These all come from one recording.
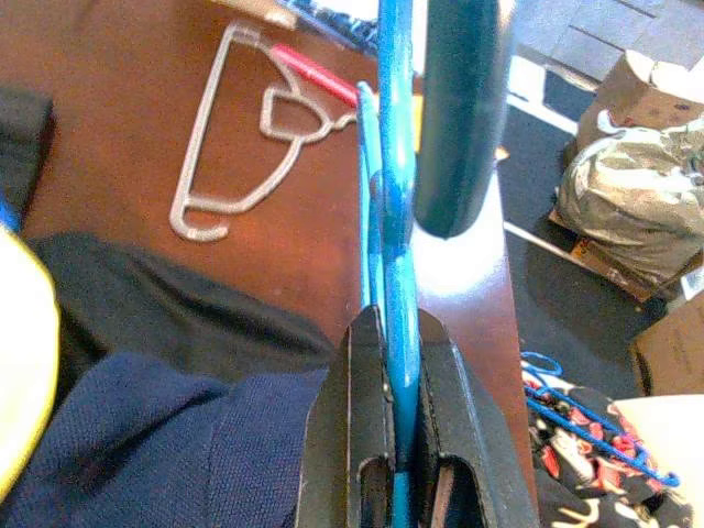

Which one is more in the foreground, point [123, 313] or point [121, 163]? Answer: point [123, 313]
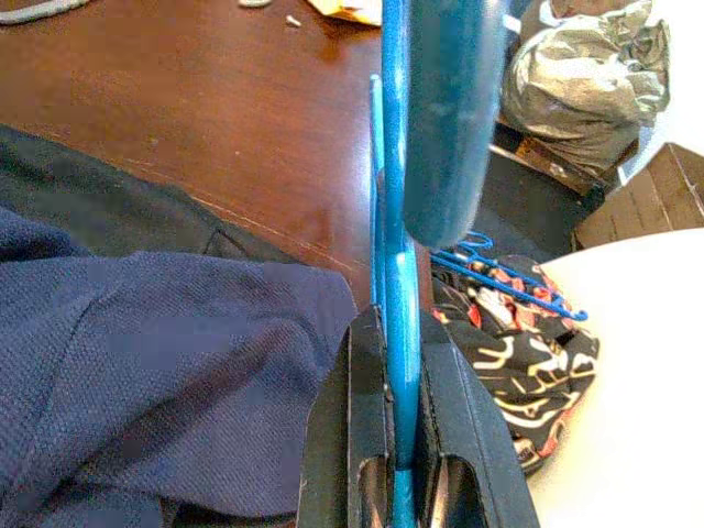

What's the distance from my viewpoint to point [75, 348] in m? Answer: roughly 0.129 m
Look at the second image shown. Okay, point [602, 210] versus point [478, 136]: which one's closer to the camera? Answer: point [478, 136]
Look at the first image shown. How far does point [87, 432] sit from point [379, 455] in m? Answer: roughly 0.127 m
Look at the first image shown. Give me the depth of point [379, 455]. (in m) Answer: roughly 0.063 m
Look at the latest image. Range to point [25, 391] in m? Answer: roughly 0.119 m
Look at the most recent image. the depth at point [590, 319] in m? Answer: roughly 0.487 m
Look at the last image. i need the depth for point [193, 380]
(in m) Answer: roughly 0.142 m
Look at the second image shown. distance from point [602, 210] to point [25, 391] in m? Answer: roughly 1.549 m
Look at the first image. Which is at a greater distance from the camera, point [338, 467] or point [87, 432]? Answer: point [87, 432]
